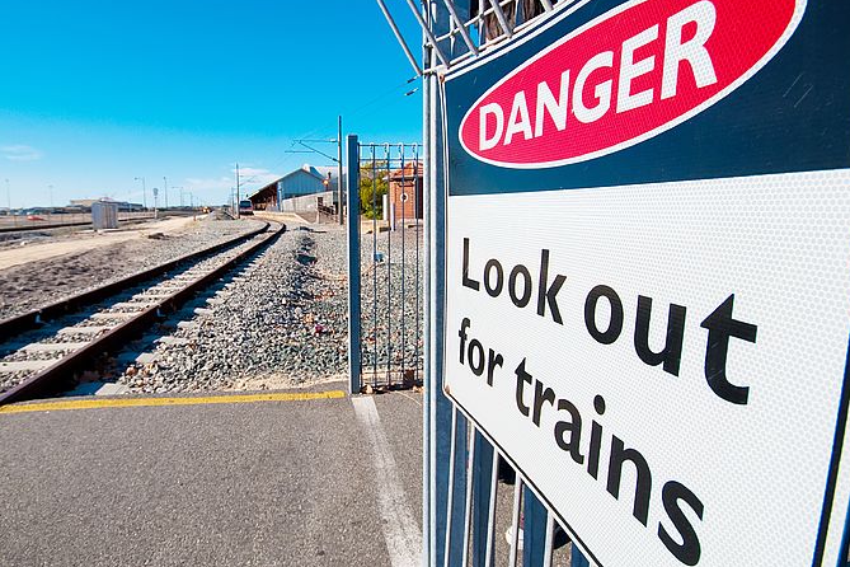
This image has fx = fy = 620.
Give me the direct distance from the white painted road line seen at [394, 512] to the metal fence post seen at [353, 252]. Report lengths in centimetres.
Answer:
Around 134.9 cm
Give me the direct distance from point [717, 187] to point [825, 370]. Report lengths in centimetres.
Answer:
Around 28.1 cm
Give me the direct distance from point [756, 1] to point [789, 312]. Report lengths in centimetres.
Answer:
Around 43.0 cm
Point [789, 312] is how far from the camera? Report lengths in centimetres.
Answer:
Around 83.9 cm
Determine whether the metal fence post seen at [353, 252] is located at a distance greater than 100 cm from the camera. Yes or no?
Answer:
Yes
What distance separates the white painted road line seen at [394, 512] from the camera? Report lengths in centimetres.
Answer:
Around 207.1 cm
